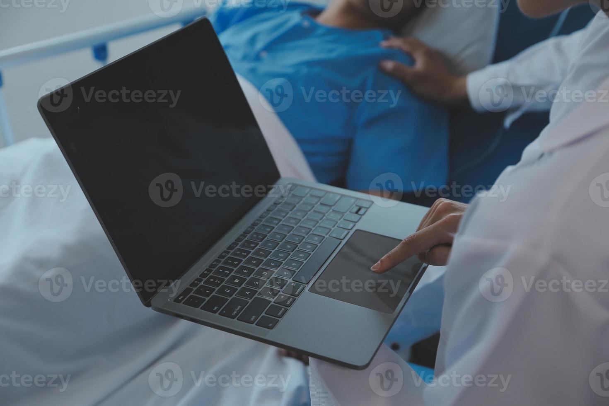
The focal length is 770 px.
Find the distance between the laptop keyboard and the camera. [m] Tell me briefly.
The laptop keyboard is at a depth of 0.798 metres.
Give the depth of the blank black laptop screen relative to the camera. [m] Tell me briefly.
The blank black laptop screen lies at roughly 0.791 metres from the camera.
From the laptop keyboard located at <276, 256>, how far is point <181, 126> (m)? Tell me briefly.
The laptop keyboard located at <276, 256> and point <181, 126> sit about 0.170 metres from each other.
